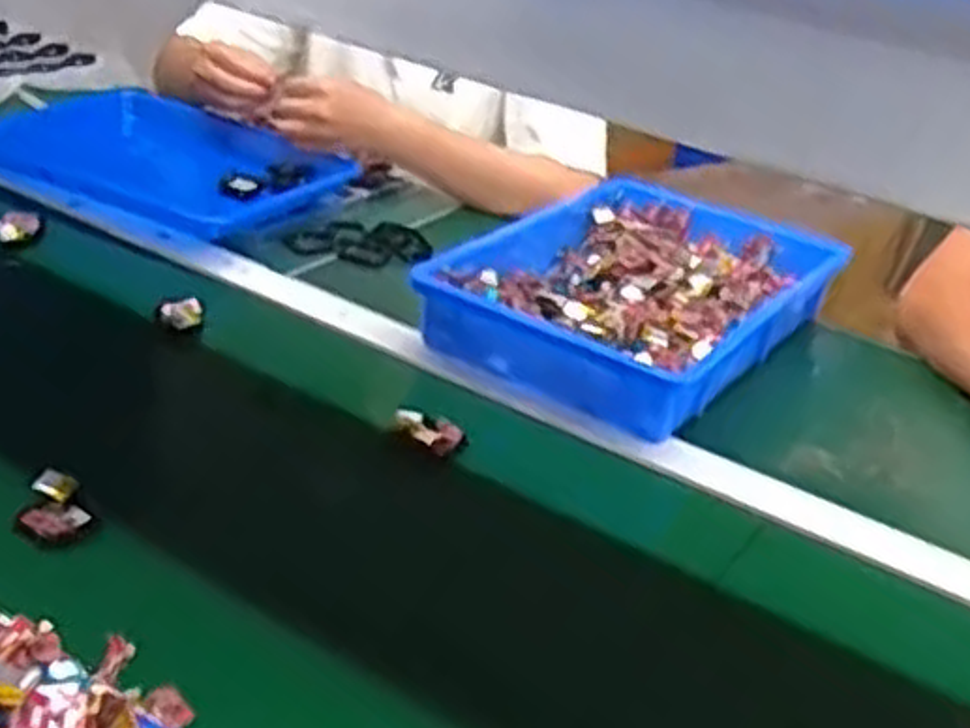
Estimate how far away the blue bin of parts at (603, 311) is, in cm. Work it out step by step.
Endpoints: (411, 281), (845, 253)
Actual size ≈ 36.4 cm
Apparent size = sqrt((845 - 411)^2 + (281 - 253)^2) = 435 px
Focal length ≈ 1230 px
Depth = focal length * actual size / apparent size = 1230 * 36.4 / 435 = 102.9 cm
